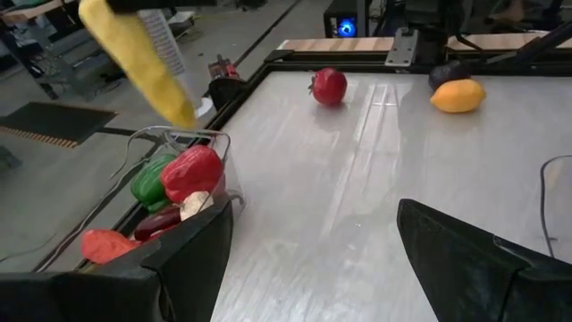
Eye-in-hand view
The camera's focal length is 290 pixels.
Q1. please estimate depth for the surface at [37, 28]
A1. 2.63 m

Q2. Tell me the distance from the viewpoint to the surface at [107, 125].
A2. 2.64 m

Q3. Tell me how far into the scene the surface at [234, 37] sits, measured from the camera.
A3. 3.71 m

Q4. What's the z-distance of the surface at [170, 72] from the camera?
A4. 0.25 m

